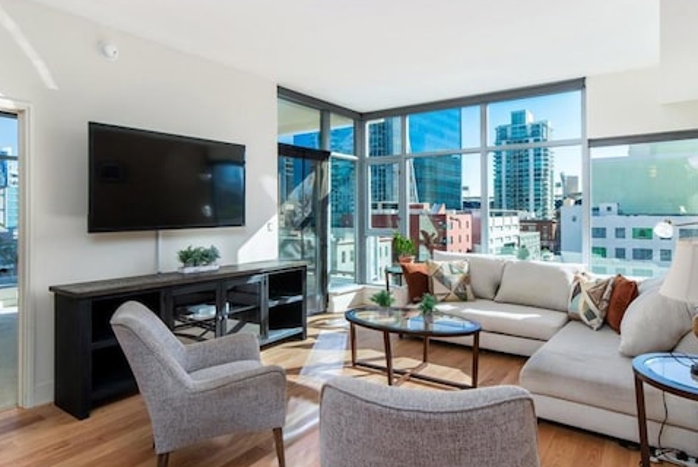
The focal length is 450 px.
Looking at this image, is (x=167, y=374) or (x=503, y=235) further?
(x=503, y=235)

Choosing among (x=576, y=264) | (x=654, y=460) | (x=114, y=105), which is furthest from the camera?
(x=576, y=264)

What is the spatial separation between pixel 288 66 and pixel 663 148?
384 centimetres

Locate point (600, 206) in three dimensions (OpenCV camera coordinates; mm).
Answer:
(2713, -290, 4754)

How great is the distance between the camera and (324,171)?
5862mm

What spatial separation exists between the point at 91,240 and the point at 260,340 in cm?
162

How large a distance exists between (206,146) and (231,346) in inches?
81.2

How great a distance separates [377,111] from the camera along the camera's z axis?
640 cm

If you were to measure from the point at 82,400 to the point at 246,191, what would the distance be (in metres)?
2.40

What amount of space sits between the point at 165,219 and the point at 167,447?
216 cm

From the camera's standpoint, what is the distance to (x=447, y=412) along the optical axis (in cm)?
116

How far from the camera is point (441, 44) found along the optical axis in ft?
13.0

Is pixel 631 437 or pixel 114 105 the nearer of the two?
pixel 631 437

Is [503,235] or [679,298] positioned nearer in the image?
[679,298]

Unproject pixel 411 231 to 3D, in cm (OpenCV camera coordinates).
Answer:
(86, -2, 621)

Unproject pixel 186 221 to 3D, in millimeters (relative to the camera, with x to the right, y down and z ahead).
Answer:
(-1373, -99, 3954)

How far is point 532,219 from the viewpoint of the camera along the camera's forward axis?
523 cm

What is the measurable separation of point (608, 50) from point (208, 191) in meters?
3.76

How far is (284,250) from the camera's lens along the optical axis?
538 centimetres

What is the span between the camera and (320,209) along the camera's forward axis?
580 cm

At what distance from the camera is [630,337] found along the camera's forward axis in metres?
2.65

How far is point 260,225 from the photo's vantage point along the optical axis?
16.1ft

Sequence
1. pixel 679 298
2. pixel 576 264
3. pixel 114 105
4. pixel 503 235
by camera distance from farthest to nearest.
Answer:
1. pixel 503 235
2. pixel 576 264
3. pixel 114 105
4. pixel 679 298
